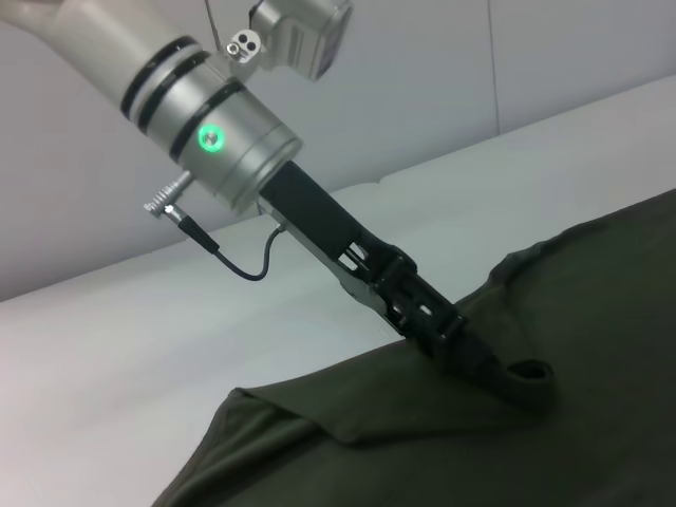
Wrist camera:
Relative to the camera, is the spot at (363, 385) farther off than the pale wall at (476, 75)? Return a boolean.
false
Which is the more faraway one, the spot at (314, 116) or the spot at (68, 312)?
the spot at (314, 116)
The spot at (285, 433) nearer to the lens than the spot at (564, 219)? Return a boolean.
true
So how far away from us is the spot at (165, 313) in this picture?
60.3 cm
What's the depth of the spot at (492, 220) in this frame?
65.7 cm
